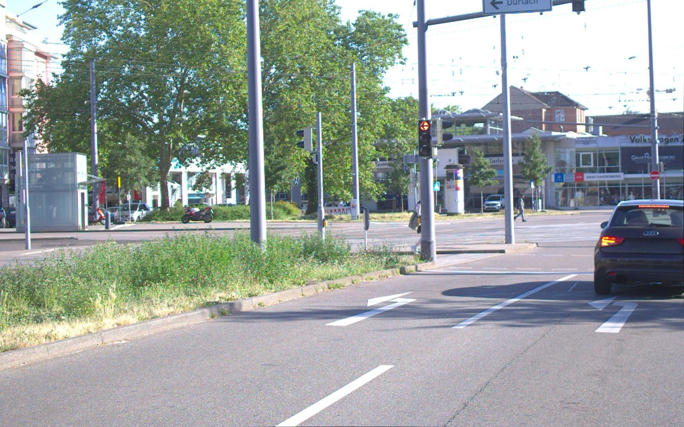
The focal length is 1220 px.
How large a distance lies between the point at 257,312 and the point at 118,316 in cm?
250

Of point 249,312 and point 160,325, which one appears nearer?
point 160,325

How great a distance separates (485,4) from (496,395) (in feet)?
61.0

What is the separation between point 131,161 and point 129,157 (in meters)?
0.31

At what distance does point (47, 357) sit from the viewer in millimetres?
10725

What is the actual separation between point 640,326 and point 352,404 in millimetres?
6062

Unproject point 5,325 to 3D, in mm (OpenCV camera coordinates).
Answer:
(-3673, 1267, 13392)

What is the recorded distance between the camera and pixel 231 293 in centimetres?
1693

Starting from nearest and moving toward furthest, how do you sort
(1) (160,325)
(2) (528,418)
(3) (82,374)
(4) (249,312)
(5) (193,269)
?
(2) (528,418)
(3) (82,374)
(1) (160,325)
(4) (249,312)
(5) (193,269)

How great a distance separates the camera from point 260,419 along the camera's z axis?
8.15 m

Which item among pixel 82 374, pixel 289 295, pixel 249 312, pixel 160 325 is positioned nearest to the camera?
pixel 82 374

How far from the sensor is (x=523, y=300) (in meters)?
17.1

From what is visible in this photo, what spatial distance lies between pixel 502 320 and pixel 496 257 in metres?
13.8

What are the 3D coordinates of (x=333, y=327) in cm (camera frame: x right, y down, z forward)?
(-7, 132, 1369)

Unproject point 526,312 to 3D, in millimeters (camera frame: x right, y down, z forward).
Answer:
(2371, 1302, 15487)

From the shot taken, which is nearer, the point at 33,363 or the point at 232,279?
the point at 33,363

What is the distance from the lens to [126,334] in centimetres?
1212

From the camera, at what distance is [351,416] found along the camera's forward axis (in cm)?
834

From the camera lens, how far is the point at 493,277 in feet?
72.2

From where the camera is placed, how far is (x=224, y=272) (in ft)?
56.3

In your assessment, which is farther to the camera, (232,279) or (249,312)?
(232,279)

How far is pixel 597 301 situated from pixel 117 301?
6865 millimetres

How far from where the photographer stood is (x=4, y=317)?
14.2 meters
